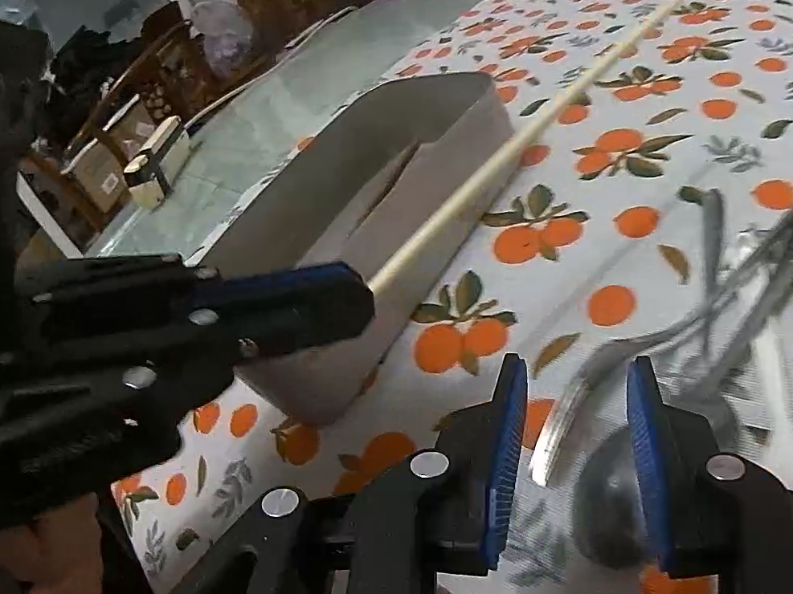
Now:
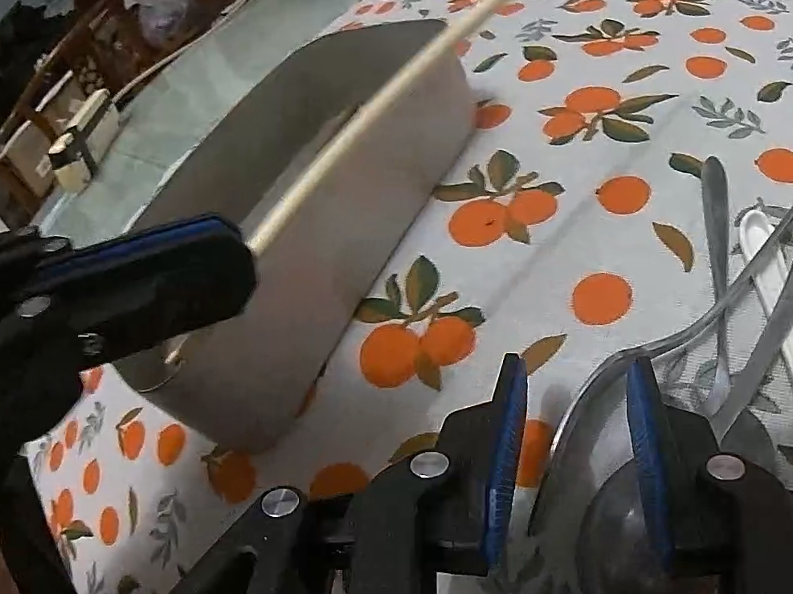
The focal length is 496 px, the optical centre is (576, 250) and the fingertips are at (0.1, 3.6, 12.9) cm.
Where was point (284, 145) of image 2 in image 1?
[351, 178]
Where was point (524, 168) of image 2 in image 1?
[557, 199]
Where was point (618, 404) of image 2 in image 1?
[614, 391]
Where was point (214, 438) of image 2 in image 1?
[288, 413]
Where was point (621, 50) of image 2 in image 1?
[647, 95]
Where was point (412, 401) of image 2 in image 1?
[454, 384]
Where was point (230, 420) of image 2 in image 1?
[304, 394]
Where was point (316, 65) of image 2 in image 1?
[381, 108]
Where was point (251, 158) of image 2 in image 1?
[321, 192]
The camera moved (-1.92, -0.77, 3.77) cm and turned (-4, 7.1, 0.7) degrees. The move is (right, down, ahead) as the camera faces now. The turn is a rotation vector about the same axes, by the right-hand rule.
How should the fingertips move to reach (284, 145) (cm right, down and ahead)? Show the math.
Match in image 1: (351, 178)
Lens distortion: too large to triangulate
Depth ≈ 25.5 cm
Right of the camera ≈ -17.4 cm
Down from the camera ≈ -6.3 cm
From the fingertips = (right, down, depth) - fingertips = (-17.4, -6.3, 25.5) - (0.1, 3.6, 12.9) = (-17.5, -9.9, 12.6) cm
Would the fingertips close on that exact spot? no
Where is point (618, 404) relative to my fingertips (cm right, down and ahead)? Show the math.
Match in image 1: (614, 391)
Lens distortion: small
Corrected for the turn = (614, 391) rotated by (4, -7.1, -0.7) degrees = (554, 354)
Disparity in x = 554 - 618 = -64 px
Pixels from centre = 554 - 576 = -22 px
Depth = (focal length * move right - pixels from centre * move ahead) / disparity = (496 * (-1.92) - (-22) * 3.77) / (-64) = (-952.32 - (-82.94)) / (-64) = -869.38 / (-64) = 13.6 cm
Right of the camera ≈ 1.2 cm
Down from the camera ≈ 4.4 cm
From the fingertips = (right, down, depth) - fingertips = (1.2, 4.4, 13.6) - (0.1, 3.6, 12.9) = (1.1, 0.8, 0.7) cm
Would the fingertips close on that exact spot? yes
